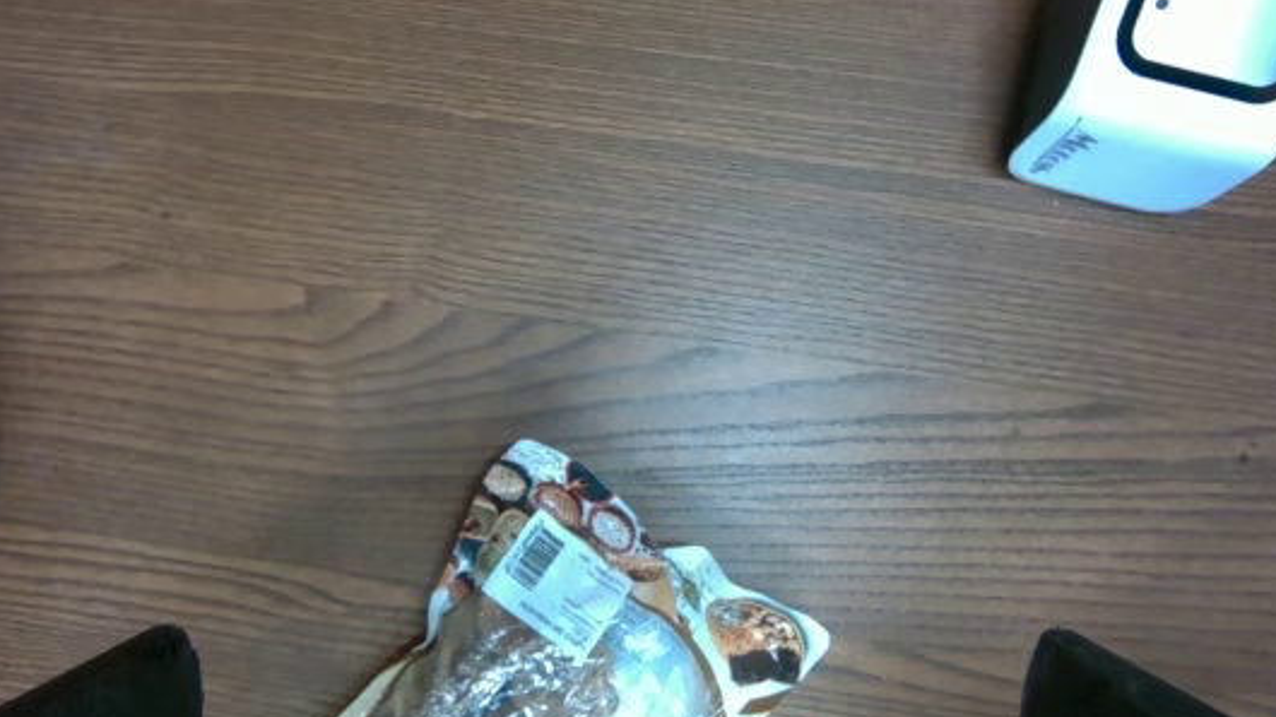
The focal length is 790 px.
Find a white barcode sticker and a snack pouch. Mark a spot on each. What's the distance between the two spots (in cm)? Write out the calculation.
White barcode sticker: pixel (552, 583), depth: about 30.6 cm
Snack pouch: pixel (600, 670), depth: about 30.1 cm
Difference in the image plane: about 3.7 cm
Depth difference = 30.6 - 30.1 = 0.5 cm
Straight-line distance = sqrt(difference in the image plane^2 + depth difference^2) = sqrt(3.7^2 + 0.5^2) = 3.7 cm
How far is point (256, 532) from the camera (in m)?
0.34
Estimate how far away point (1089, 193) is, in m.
0.35
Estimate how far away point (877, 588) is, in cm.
34.3
